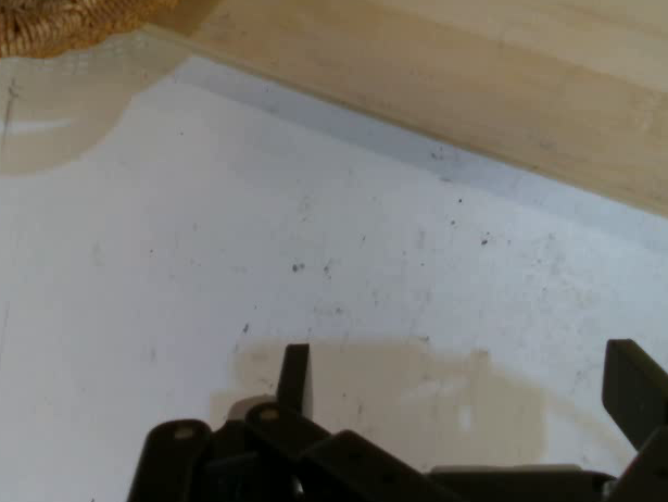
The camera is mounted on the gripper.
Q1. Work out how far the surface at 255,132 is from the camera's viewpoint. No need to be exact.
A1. 12 inches, roughly.

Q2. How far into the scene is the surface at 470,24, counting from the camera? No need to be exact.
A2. It's roughly 11 inches from the lens.

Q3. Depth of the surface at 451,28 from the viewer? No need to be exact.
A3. I'd estimate 11 inches.

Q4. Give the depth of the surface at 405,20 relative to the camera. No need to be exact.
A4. The depth is 12 inches.

